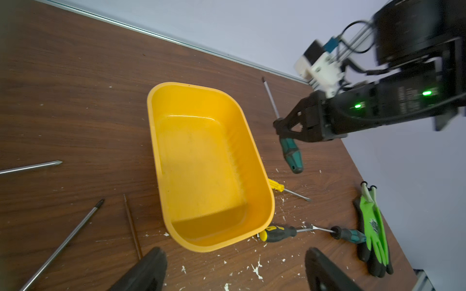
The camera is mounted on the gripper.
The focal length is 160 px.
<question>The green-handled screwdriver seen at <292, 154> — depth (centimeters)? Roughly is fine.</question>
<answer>approx. 31 cm</answer>
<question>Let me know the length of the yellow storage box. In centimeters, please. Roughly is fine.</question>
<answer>approx. 25 cm</answer>
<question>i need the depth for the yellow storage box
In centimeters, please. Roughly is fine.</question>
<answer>approx. 28 cm</answer>
